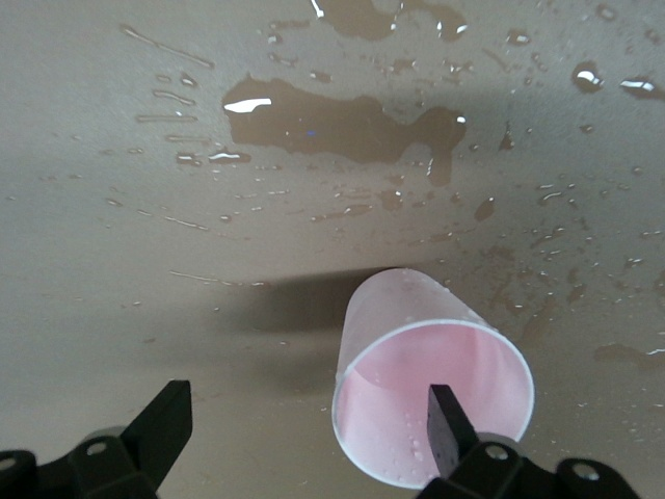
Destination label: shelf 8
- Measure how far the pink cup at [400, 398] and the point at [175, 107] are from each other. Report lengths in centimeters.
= 18.2
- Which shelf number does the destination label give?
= The label gives shelf 8.
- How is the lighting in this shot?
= Dim and soft, with bright reflections
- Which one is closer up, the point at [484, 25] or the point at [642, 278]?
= point at [484, 25]
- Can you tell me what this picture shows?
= A pale pink cup lies on its side on a wet greyish surface, with two black gripper fingers reaching in from the bottom edge.
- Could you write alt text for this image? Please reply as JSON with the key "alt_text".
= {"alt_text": "A pink cup tipped over on a grey surface dotted with water droplets, with black gripper fingers at the bottom of the frame"}
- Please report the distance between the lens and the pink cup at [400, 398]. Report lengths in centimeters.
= 20.5
